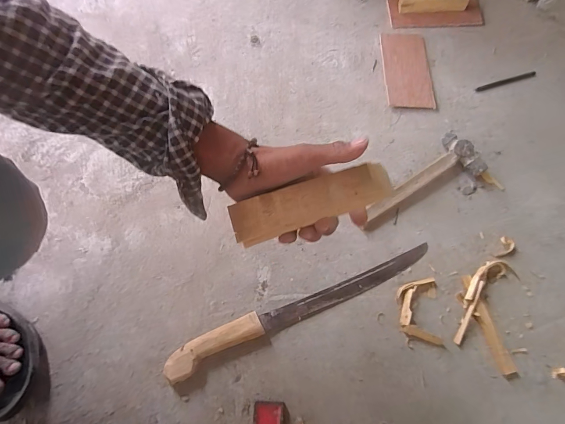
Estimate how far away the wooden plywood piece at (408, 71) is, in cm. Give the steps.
Edge pixels: (400, 33), (413, 108)
Physical size: about 15.8 cm
Apparent size = sqrt((413 - 400)^2 + (108 - 33)^2) = 76 px
Focal length: about 330 px
Distance from the camera = focal length * physical size / apparent size = 330 * 15.8 / 76 = 68.6 cm
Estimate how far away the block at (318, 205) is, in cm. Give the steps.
Edge pixels: (232, 227), (388, 175)
Physical size: about 15.7 cm
Apparent size = sqrt((388 - 232)^2 + (227 - 175)^2) = 164 px
Distance from the camera = focal length * physical size / apparent size = 330 * 15.7 / 164 = 31.6 cm
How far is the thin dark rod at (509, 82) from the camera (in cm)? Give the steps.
Edge pixels: (474, 90), (536, 73)
Physical size: about 13.0 cm
Apparent size = sqrt((536 - 474)^2 + (90 - 73)^2) = 64 px
Distance from the camera = focal length * physical size / apparent size = 330 * 13.0 / 64 = 67.0 cm
